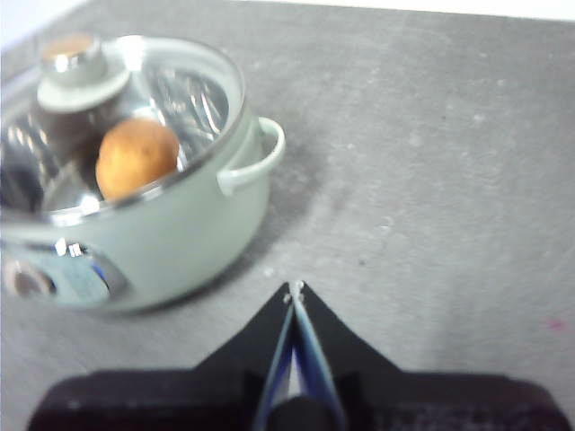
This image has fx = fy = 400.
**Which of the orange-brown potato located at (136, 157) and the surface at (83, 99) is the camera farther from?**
Farther: the orange-brown potato located at (136, 157)

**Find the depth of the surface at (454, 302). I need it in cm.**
Close to 34 centimeters.

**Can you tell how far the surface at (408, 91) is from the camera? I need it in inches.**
21 inches from the camera.

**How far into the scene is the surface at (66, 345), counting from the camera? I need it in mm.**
Depth: 346 millimeters.

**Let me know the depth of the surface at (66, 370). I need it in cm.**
The camera is 33 centimeters from the surface at (66, 370).

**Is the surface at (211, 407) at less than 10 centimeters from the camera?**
yep

